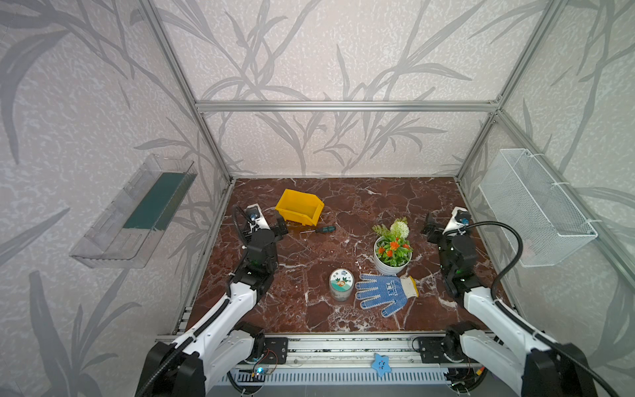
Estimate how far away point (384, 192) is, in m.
1.18
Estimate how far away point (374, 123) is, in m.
1.05
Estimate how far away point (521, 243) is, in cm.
61.2
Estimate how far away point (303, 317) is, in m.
0.82
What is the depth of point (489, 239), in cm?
106.4
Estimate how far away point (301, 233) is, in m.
1.03
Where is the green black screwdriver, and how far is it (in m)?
(326, 229), 1.016 m
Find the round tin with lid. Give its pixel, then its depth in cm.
(341, 280), 81.1 cm
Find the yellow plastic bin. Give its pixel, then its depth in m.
(304, 208), 1.068 m
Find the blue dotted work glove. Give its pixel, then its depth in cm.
(381, 290), 87.4 cm
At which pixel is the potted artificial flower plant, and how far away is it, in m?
(393, 253), 0.775 m
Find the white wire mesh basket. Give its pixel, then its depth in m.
(548, 228), 0.627 m
